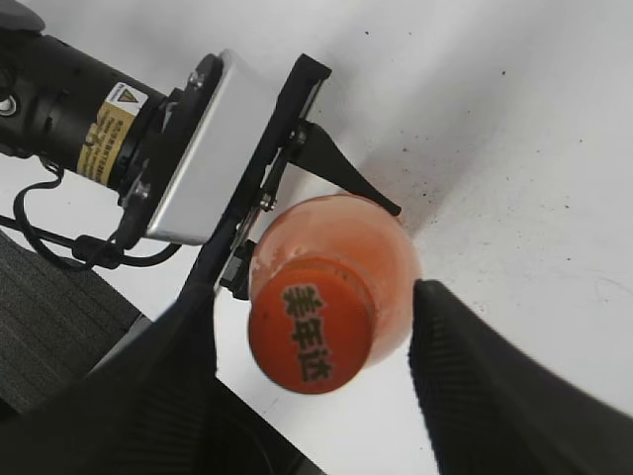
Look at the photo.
From where this photo was taken, how far away is the cap at [312, 328]? No need to be exact.
11 centimeters
